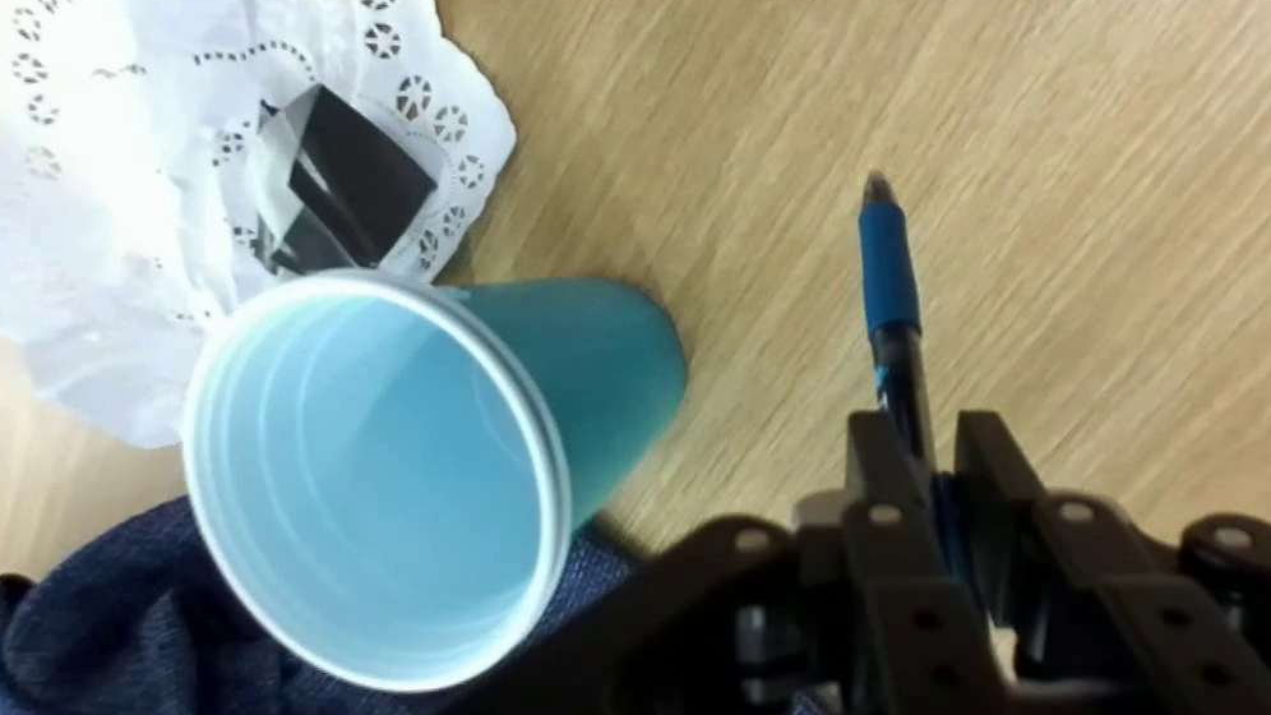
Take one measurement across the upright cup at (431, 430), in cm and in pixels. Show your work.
Physical size ≈ 9.2 cm
Endpoints: (420, 692), (437, 289)
Size in the image = √((437 − 420)² + (692 − 289)²) = 403 px
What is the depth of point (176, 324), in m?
0.351
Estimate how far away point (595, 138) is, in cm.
30.4
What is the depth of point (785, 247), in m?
0.296
